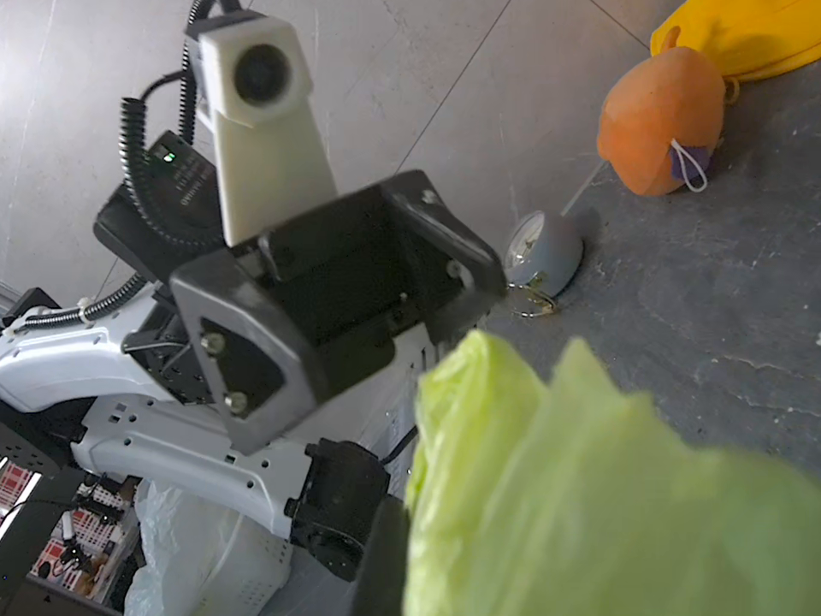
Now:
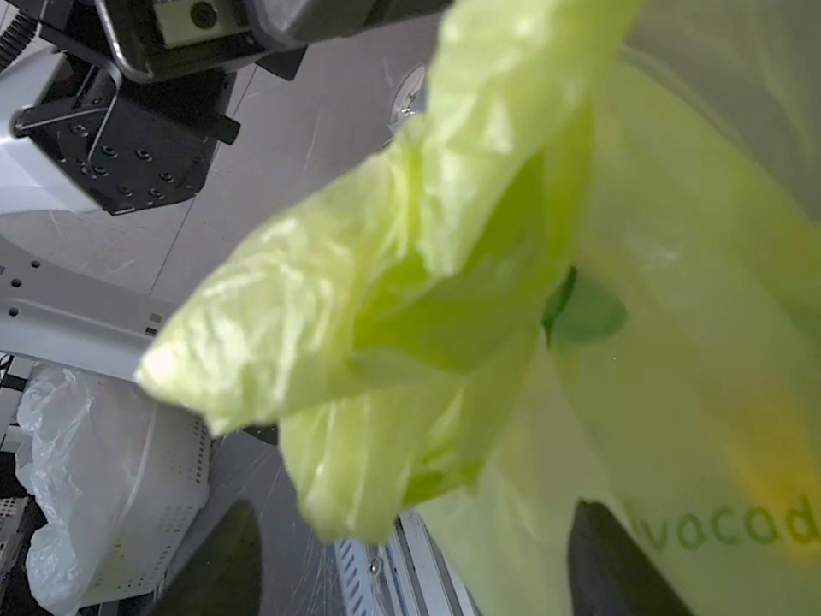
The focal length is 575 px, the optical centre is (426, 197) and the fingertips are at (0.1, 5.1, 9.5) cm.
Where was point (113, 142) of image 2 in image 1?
[179, 366]
